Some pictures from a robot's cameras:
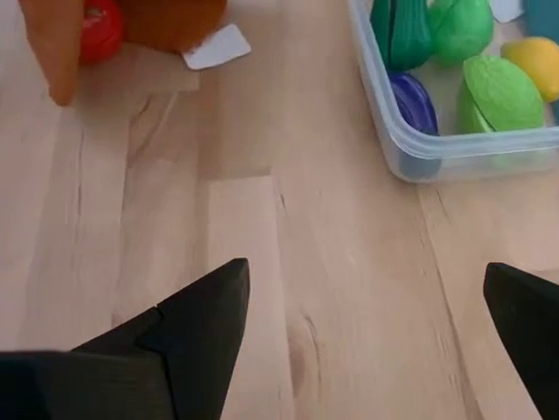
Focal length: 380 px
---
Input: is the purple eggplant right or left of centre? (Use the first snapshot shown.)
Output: right
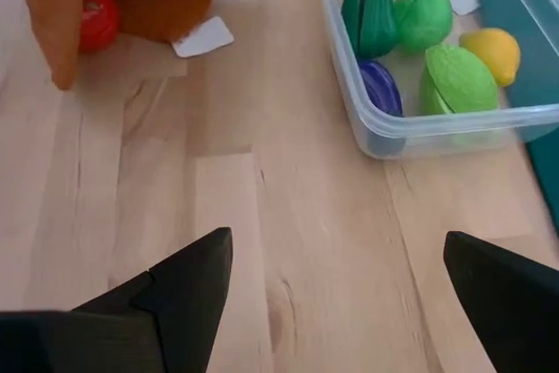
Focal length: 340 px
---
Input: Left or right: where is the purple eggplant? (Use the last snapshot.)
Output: right
